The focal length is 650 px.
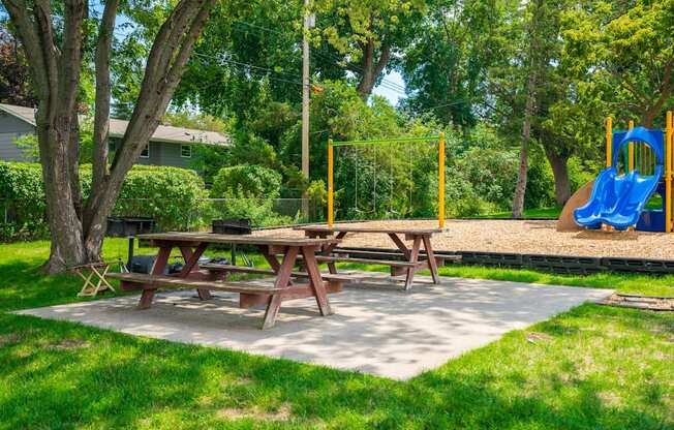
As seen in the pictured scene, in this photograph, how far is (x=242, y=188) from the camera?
20672 mm

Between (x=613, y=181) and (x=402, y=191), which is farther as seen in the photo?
(x=402, y=191)

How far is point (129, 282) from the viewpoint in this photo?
7004mm

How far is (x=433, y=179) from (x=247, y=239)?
17.3m

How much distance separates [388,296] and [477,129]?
26.6 meters

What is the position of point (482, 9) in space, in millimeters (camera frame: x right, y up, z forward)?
(4992, 7053, 22359)

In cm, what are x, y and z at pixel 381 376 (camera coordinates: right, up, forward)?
(30, -108, 436)

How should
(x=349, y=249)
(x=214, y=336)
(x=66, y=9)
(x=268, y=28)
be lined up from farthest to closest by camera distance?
(x=268, y=28) > (x=349, y=249) > (x=66, y=9) > (x=214, y=336)

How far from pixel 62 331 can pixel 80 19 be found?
5734mm

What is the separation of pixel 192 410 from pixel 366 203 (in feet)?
60.4

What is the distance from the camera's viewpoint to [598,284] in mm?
8930

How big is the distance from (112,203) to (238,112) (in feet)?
68.8

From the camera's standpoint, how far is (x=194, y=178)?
19.3 metres

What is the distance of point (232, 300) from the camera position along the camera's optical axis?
792 cm

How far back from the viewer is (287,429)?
11.3 feet

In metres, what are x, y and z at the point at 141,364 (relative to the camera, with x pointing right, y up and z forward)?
(-1.41, -1.08, 4.69)

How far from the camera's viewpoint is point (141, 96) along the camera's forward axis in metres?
9.99

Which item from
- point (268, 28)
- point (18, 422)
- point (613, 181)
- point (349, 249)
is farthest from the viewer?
point (268, 28)

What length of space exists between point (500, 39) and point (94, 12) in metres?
16.1

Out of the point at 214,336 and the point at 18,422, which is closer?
the point at 18,422

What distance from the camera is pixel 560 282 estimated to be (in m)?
9.24

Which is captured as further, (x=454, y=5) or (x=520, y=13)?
(x=454, y=5)

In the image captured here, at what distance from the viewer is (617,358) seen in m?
4.90
